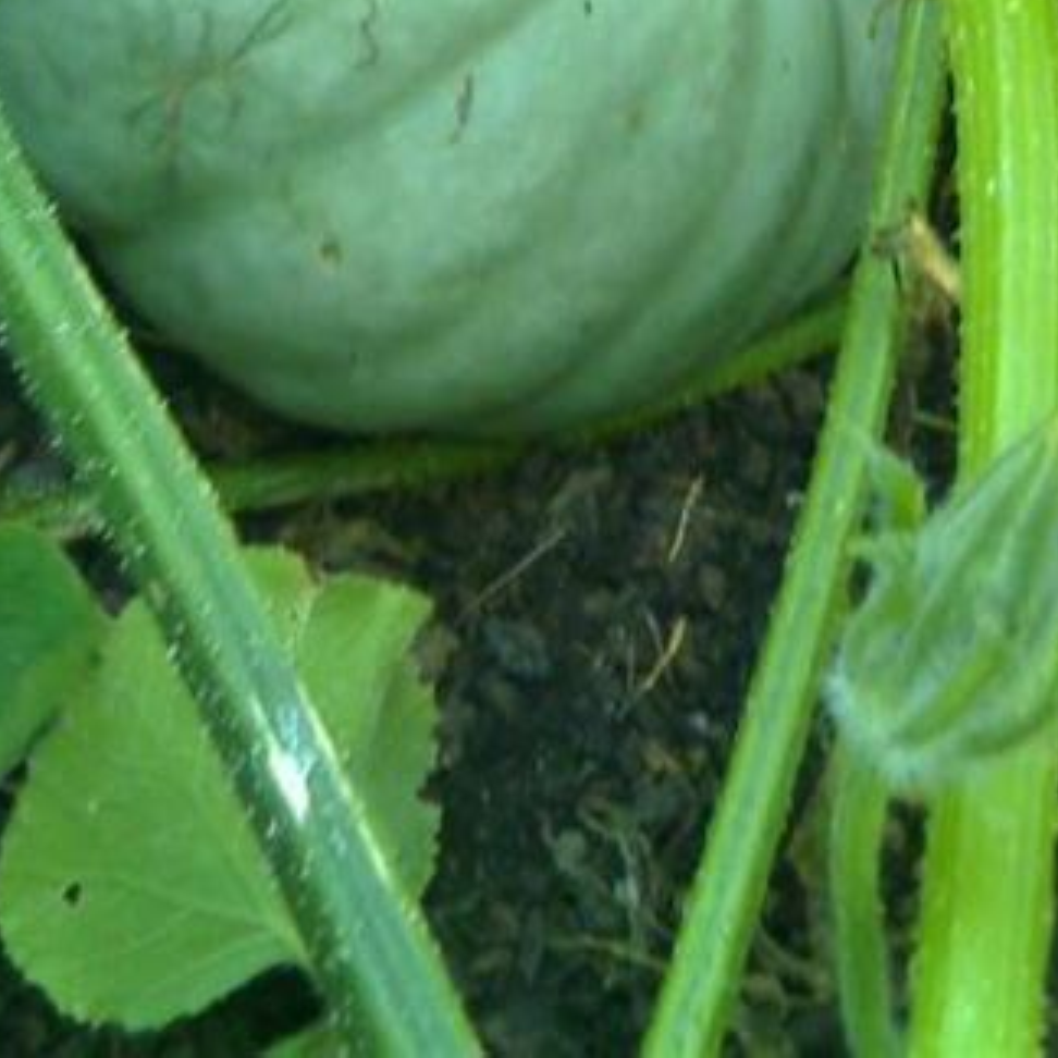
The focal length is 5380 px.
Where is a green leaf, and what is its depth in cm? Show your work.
Location: (174, 821)
Endpoints: (27, 974), (419, 595)
Span in pixels = √((419 − 27)² + (974 − 595)²) = 545 px
Physical span ≈ 11.3 cm
Depth = focal length × physical span ÷ span in pixels = 5380 × 11.3 ÷ 545 = 111.5 cm
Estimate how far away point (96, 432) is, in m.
1.039
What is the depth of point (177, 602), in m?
1.024
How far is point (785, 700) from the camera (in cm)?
108.4
